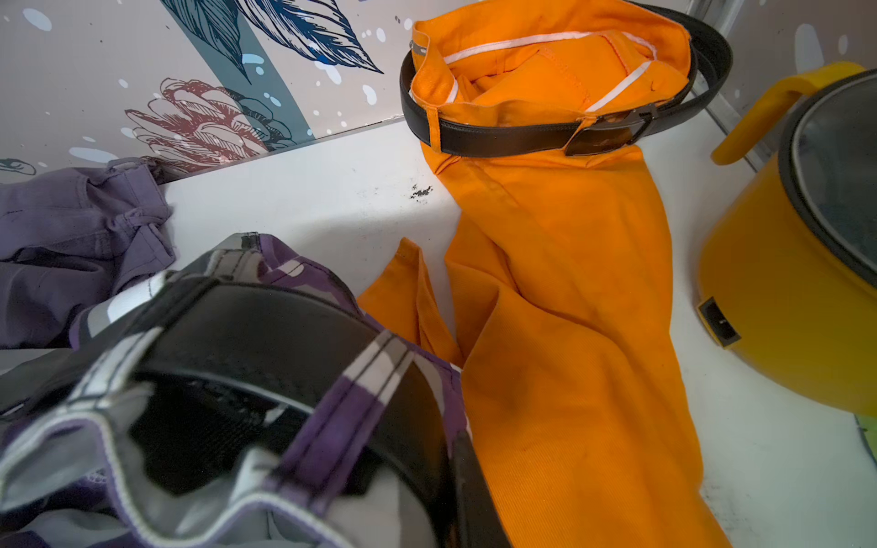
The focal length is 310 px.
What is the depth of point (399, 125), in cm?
45.3
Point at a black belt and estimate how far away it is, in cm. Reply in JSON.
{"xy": [476, 141], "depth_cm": 30.0}
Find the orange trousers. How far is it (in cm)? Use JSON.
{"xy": [558, 255], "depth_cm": 24.7}
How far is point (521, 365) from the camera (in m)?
0.205
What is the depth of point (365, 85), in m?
0.459
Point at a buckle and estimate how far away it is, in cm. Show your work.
Location: (607, 135)
Edge pixels: (567, 143), (651, 122)
Apparent size = √((651 − 567)² + (143 − 122)²) = 87 px
True size ≈ 8.5 cm
Distance = focal length × true size ÷ apparent size = 310 × 8.5 ÷ 87 = 30.3 cm
